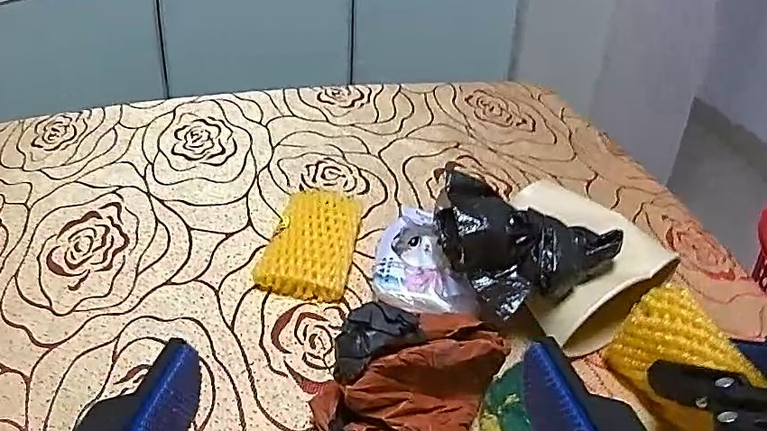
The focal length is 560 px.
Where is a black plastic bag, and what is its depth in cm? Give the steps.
Location: (510, 254)
Endpoints: (437, 229), (581, 283)
Size in pixels = sqrt((581 - 437)**2 + (283 - 229)**2) = 154 px
Real size ~ 7.2 cm
Depth = focal length * real size / size in pixels = 560 * 7.2 / 154 = 26.2 cm
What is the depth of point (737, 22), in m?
1.839
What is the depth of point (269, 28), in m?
0.982
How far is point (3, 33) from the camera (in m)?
0.817
